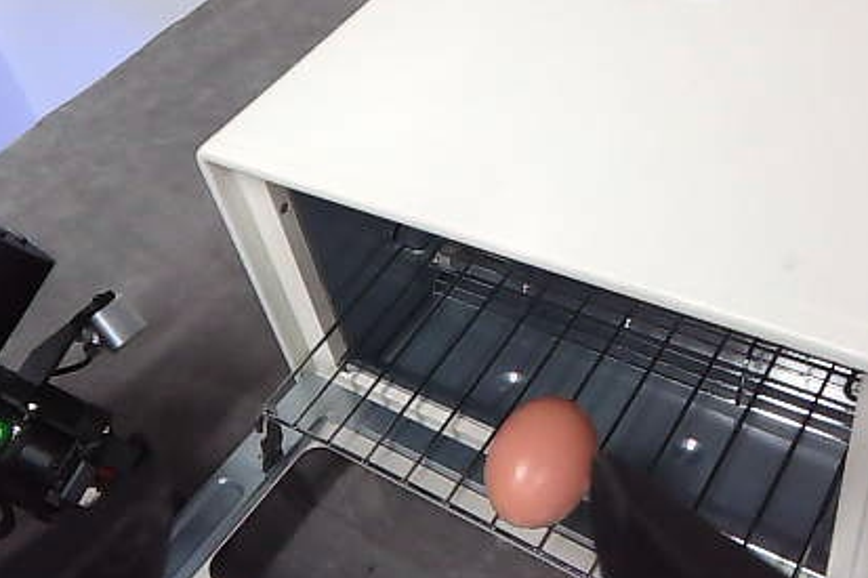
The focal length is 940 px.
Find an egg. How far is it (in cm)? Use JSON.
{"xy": [536, 473], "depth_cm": 37.1}
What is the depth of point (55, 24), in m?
1.301
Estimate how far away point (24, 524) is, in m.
0.561
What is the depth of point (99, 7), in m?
1.226
